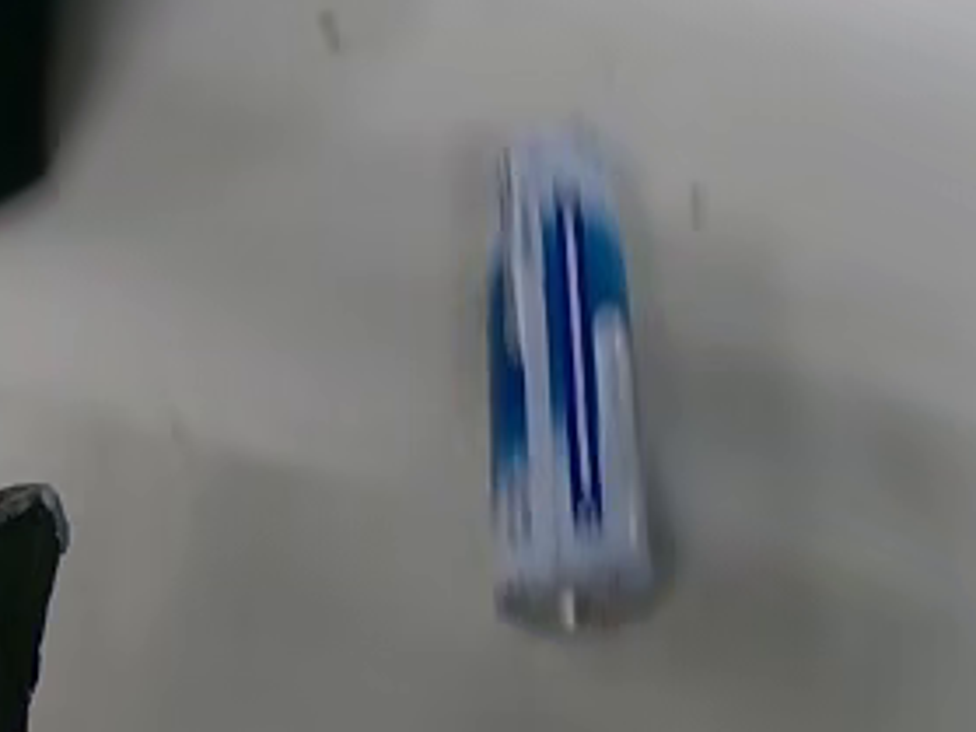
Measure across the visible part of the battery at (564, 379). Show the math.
Actual size ~ 1.3 cm
Endpoints: (491, 384), (630, 375)
Apparent size = sqrt((630 - 491)**2 + (384 - 375)**2) = 139 px
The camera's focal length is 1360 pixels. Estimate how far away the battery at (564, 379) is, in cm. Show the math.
Distance from the camera = focal length * actual size / apparent size = 1360 * 1.3 / 139 = 12.7 cm
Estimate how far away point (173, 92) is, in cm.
15.3
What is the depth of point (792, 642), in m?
0.120
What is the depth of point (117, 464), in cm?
13.0
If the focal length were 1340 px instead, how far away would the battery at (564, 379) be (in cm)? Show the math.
Distance from the camera = focal length * actual size / apparent size = 1340 * 1.3 / 139 = 12.5 cm
